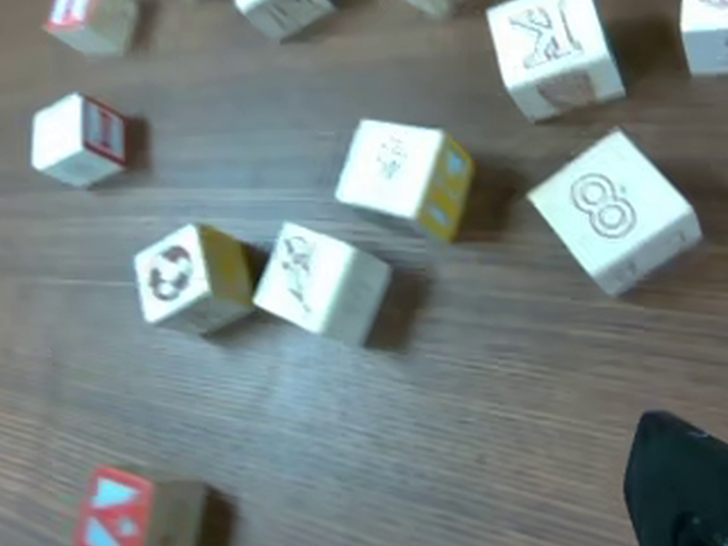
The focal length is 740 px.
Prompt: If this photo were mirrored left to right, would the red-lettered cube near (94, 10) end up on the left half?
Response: no

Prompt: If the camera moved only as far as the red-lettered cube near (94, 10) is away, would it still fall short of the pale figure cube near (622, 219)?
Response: no

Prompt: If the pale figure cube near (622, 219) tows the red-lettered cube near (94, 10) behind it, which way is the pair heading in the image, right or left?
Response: right

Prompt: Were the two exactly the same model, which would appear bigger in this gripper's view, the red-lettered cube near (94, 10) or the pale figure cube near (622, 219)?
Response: the pale figure cube

